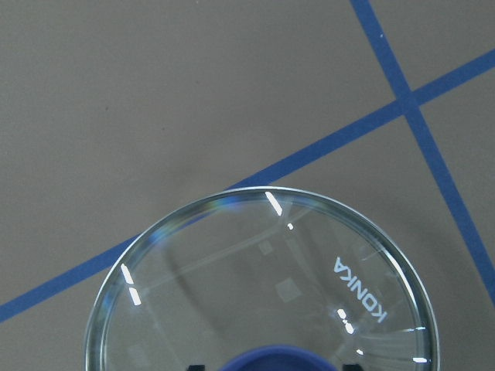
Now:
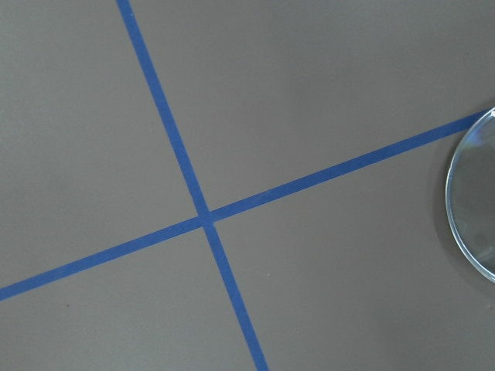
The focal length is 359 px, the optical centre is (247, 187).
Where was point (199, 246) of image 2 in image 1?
out of view
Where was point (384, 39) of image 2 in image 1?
[47, 122]
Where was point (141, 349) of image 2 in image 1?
out of view
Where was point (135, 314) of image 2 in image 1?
out of view
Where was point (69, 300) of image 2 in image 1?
out of view
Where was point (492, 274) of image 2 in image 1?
out of view
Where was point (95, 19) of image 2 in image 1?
out of view
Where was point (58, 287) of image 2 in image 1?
out of view
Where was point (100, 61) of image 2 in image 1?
out of view
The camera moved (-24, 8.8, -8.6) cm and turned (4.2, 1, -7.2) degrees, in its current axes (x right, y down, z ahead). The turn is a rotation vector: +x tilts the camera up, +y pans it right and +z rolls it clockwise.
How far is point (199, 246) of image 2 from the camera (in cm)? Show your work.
In image 1: out of view, so can't triangulate
Depth: about 31.3 cm
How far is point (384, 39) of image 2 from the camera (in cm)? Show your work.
In image 1: (47, 122)
Lens distortion: small
Without the rotation = (47, 122) rotated by (-4.2, -1, 7.2) degrees = (49, 124)
Disparity in x = 49 - 384 = -335 px
Pixels from centre = 49 - 247 = -198 px
Depth = (focal length * move right - pixels from centre * move ahead) / disparity = (359 * (-24) - (-198) * (-8.6)) / (-335) = (-8616 - 1702.8) / (-335) = -10318.8 / (-335) = 30.8 cm
